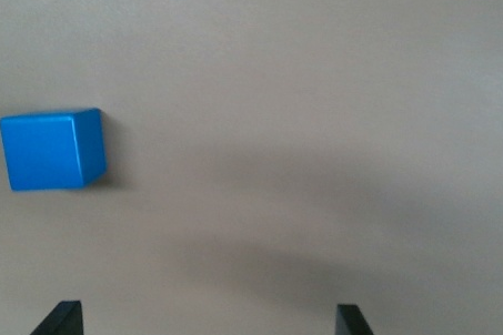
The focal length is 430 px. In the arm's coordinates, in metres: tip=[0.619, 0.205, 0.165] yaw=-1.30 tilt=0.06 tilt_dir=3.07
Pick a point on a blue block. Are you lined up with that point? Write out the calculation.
Blue block: at (53, 150)
Going straight down, the gripper lands at: (230, 198)
Gap right in the image ≈ -0.108 m
Gap up in the image ≈ 0.047 m
Image right, in the arm's axes = (cos(yaw), sin(yaw)) = (cos(-1.30), sin(-1.30)) = (0.267, -0.964)
Image up, in the arm's axes = (-sin(yaw), cos(yaw)) = (0.964, 0.267)
Move = gap right × image right + gap up × image up = -0.108 × (0.267, -0.964) + 0.047 × (0.964, 0.267) = (0.016, 0.117) m
Target = tip + move = (0.619, 0.205) + (0.016, 0.117) = (0.635, 0.322) m
Distance to move = √(0.016² + 0.117²) = 0.118 m
Lined up (within 0.02 m)? 0.118 ≥ 0.02, so no
